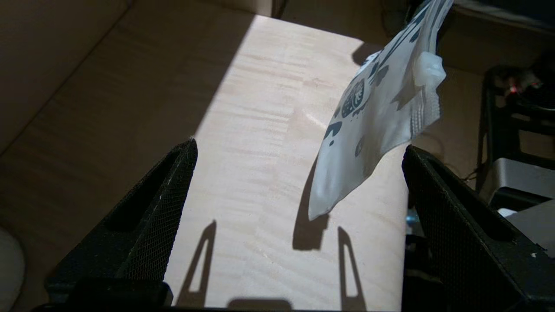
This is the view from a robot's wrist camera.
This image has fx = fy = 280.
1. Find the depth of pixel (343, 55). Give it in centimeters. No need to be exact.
roughly 33cm
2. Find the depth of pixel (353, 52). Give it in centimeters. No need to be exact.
roughly 33cm
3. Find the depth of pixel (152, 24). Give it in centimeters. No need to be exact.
roughly 33cm
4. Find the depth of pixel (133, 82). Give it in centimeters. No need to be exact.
roughly 29cm
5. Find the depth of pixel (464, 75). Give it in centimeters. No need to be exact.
roughly 136cm
